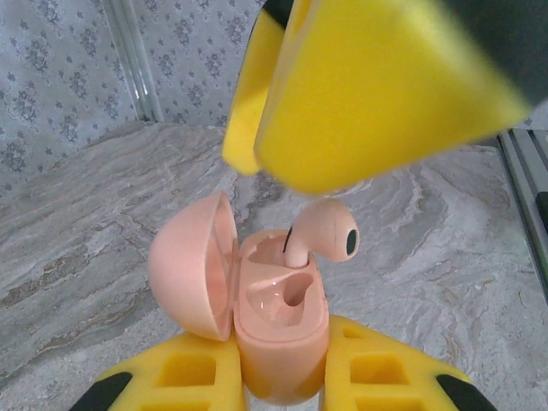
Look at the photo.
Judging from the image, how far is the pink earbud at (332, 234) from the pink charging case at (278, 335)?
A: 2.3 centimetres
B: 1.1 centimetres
A
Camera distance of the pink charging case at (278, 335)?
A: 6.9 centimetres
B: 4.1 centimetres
A
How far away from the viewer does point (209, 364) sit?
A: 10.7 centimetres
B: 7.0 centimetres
B
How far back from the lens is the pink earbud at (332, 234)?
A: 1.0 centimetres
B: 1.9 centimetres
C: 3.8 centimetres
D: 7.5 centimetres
D
